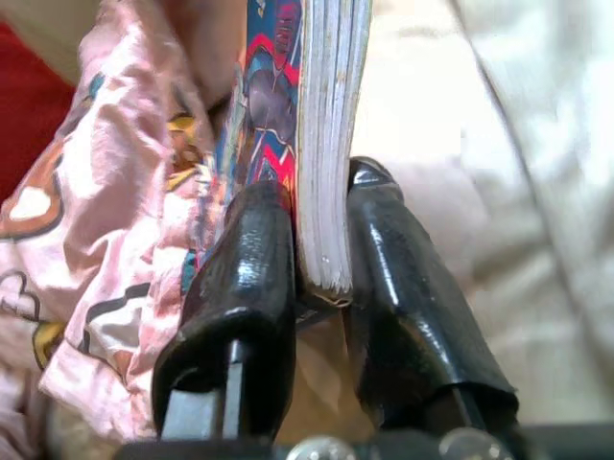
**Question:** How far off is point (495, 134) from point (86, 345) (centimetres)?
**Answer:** ~29.7 centimetres

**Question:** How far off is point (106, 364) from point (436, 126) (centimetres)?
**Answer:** ~26.9 centimetres

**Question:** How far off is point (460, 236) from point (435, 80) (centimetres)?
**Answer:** ~7.7 centimetres

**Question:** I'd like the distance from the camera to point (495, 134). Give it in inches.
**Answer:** Close to 5.6 inches.

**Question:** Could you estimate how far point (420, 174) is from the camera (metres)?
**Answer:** Close to 0.159 metres.

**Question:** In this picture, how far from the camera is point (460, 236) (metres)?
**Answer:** Maybe 0.139 metres.

